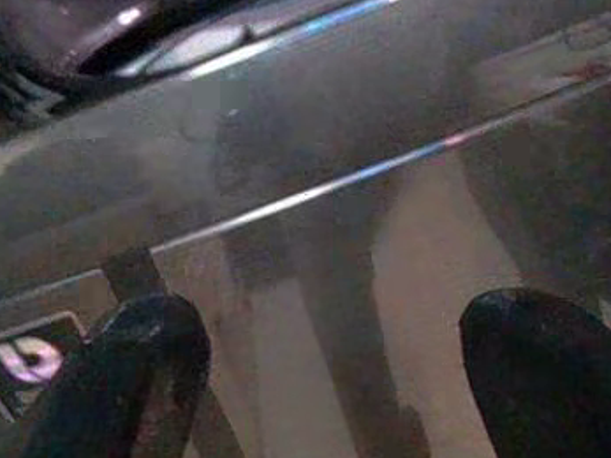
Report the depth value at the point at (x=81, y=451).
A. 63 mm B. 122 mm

A. 63 mm

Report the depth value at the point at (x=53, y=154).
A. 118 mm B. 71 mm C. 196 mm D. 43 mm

C. 196 mm

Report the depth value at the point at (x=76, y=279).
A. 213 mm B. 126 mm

A. 213 mm

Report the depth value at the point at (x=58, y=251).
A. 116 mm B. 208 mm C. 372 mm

B. 208 mm

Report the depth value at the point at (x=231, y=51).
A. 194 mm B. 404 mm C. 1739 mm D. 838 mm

A. 194 mm

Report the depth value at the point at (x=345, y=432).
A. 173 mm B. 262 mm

B. 262 mm

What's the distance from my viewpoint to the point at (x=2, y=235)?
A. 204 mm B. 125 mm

A. 204 mm

